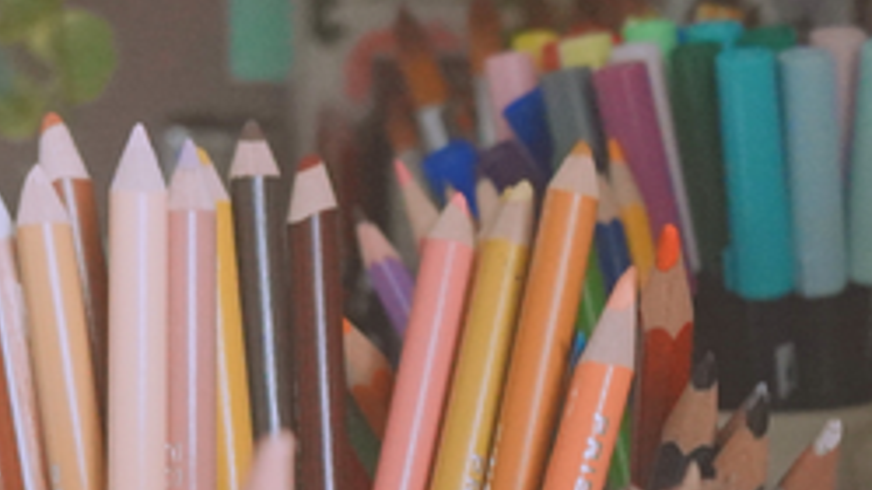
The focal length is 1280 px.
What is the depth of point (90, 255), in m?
0.233
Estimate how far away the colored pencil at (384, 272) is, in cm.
29.8
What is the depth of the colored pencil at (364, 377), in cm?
26.6
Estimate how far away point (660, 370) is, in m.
0.246
